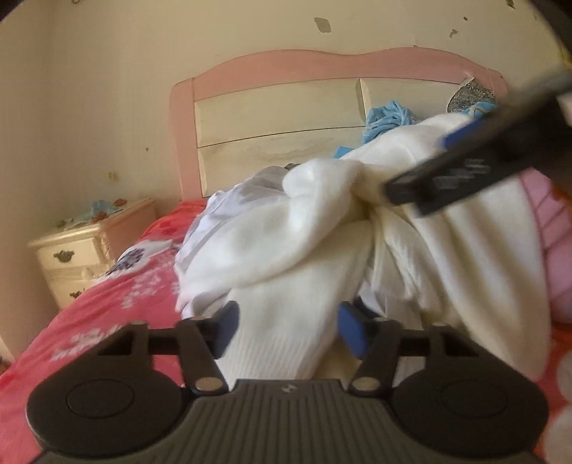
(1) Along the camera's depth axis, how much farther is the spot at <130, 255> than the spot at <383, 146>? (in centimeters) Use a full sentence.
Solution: The camera's distance to the spot at <130, 255> is greater than its distance to the spot at <383, 146> by 26.3 centimetres.
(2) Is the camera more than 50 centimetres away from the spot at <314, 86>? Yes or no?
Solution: Yes
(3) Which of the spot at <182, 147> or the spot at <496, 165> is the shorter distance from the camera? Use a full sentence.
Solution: The spot at <182, 147> and the spot at <496, 165> differ in depth, and the closer of them is the spot at <496, 165>.
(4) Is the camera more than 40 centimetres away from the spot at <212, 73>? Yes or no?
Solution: Yes
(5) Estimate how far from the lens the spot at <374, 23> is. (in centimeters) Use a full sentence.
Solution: Relative to the camera, the spot at <374, 23> sits at a depth of 75.6 centimetres.
